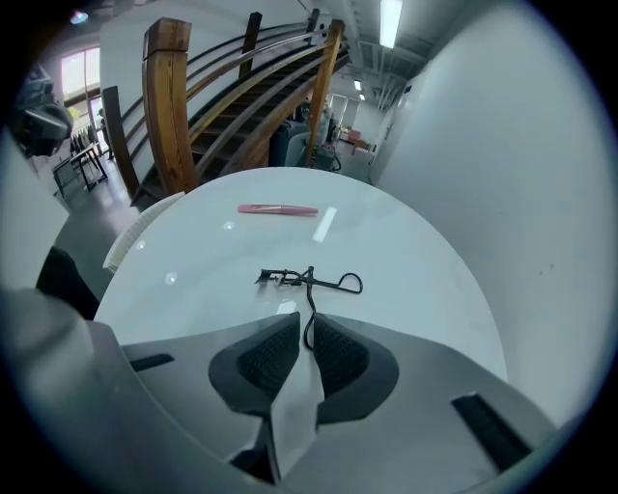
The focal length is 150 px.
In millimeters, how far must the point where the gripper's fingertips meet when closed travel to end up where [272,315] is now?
25

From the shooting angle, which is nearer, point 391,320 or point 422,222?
point 391,320

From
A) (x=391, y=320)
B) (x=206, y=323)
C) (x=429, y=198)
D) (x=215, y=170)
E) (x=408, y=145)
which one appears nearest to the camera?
(x=206, y=323)

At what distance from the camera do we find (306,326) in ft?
0.39

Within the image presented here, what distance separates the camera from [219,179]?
0.24 meters

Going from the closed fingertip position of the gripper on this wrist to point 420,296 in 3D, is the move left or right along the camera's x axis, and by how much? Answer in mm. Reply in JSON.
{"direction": "right", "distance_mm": 146}

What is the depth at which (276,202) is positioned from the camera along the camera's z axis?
21.9 centimetres

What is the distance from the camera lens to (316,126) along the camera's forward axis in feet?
6.23

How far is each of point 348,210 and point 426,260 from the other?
0.15 meters

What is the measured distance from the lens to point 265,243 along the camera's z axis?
162 mm

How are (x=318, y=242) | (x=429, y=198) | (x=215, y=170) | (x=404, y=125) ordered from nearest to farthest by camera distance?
(x=318, y=242)
(x=429, y=198)
(x=215, y=170)
(x=404, y=125)

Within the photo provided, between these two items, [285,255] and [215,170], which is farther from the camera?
[215,170]

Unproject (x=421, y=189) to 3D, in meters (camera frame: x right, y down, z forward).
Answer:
(0.692, -0.335, 0.737)

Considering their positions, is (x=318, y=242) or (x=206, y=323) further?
(x=318, y=242)

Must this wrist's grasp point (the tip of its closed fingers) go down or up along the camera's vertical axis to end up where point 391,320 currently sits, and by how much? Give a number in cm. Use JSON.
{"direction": "down", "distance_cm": 2.5}

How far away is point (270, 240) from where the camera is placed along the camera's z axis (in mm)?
167

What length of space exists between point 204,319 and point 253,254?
0.258 feet

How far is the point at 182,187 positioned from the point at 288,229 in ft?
2.64

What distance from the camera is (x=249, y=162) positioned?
4.039 feet

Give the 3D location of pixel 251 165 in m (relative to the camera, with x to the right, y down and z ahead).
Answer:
(-0.560, -0.771, 1.278)

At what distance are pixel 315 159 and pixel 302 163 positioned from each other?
1.233 feet

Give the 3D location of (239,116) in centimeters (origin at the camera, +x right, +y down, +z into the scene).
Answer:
(-48.4, -90.0, 77.5)

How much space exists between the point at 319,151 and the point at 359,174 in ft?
4.03

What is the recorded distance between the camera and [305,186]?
27.1 centimetres

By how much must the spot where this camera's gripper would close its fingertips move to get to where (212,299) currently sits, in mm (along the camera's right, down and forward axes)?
(-77, -4, 4)

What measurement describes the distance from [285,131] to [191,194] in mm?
1647

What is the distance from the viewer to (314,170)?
1.102ft
